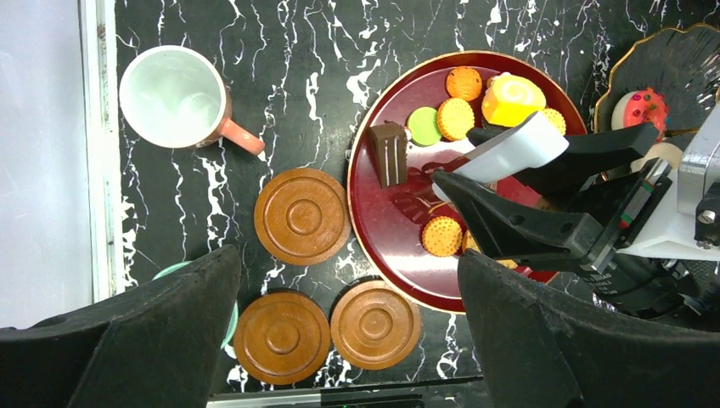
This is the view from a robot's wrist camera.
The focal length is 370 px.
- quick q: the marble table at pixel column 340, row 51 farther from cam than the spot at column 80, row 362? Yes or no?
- yes
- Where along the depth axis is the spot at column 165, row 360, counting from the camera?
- roughly 0.091 m
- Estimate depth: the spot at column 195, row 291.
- roughly 0.107 m
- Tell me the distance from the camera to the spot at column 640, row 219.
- roughly 0.193 m
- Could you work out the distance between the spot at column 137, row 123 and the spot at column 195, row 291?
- roughly 0.245 m
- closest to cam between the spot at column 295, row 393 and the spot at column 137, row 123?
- the spot at column 137, row 123
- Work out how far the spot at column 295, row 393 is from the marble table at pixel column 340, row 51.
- roughly 0.401 m
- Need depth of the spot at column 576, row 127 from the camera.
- roughly 0.437 m
